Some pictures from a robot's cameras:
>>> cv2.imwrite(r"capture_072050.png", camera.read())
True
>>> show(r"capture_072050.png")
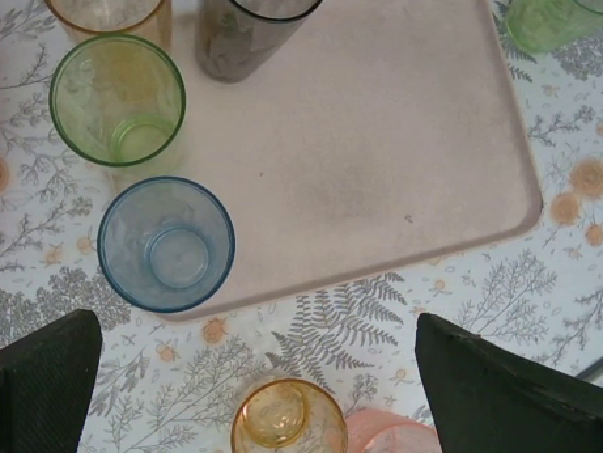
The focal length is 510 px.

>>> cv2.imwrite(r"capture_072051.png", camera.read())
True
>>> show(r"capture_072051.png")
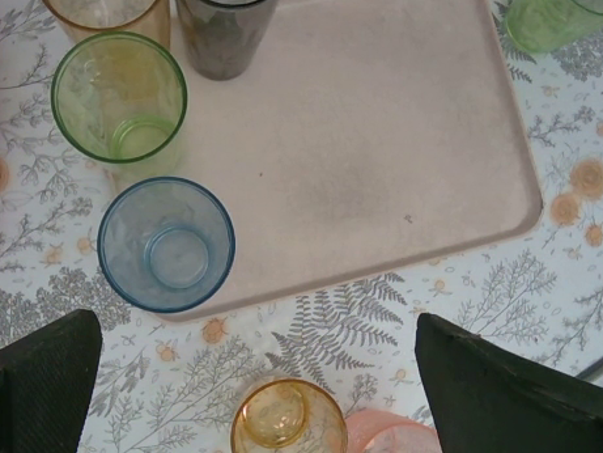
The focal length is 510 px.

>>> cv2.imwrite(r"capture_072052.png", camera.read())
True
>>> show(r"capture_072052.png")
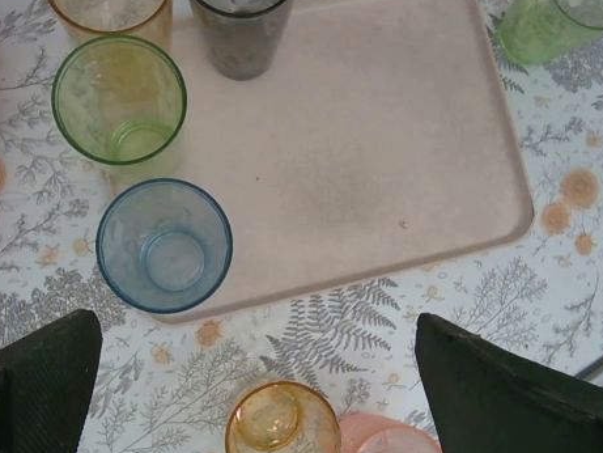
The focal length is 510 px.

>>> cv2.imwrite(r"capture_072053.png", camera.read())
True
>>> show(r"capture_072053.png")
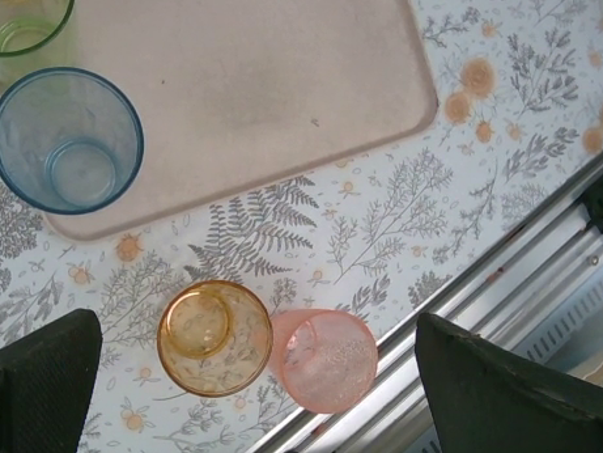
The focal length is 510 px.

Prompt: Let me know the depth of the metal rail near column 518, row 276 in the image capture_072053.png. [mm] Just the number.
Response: 561

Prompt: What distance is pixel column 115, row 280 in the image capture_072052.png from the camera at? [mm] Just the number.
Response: 306

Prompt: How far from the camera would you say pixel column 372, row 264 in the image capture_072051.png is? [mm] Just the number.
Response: 473

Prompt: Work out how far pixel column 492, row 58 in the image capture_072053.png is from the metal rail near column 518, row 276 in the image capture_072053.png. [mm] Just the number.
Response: 229

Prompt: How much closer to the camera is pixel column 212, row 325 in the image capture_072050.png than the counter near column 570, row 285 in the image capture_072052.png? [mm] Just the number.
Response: 77

